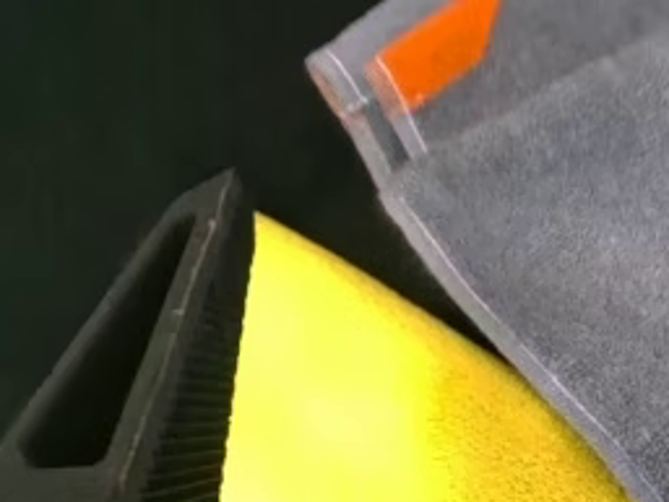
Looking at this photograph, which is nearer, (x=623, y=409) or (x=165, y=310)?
(x=165, y=310)

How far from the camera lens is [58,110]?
0.26m

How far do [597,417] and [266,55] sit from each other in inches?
5.56

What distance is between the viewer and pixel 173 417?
0.300 feet

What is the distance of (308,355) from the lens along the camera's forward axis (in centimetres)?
20.2

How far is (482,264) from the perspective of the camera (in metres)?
0.23

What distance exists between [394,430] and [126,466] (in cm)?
11.9

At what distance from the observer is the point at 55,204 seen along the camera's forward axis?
252 millimetres

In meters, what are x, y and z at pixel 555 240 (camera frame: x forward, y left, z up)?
(0.229, -0.062, 0.003)

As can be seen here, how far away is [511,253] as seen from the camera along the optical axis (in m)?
0.23

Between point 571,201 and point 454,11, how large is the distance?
0.07m

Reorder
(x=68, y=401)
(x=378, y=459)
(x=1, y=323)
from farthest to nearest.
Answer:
(x=1, y=323) > (x=378, y=459) > (x=68, y=401)

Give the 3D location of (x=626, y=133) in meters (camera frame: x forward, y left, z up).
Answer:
(0.234, -0.083, 0.033)

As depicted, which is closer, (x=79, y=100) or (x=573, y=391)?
(x=573, y=391)

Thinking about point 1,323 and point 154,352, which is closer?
point 154,352

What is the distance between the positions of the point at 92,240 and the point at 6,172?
3.4 cm

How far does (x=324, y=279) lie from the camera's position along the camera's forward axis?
209 millimetres

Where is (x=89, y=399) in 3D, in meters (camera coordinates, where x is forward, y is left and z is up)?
(0.092, 0.026, -0.016)

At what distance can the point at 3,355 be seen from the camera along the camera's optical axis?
0.799 ft

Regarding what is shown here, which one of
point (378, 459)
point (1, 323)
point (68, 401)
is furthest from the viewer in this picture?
point (1, 323)

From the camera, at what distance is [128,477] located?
0.269 ft

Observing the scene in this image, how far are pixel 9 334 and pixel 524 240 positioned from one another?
147 mm

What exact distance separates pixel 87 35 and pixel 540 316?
0.16 metres
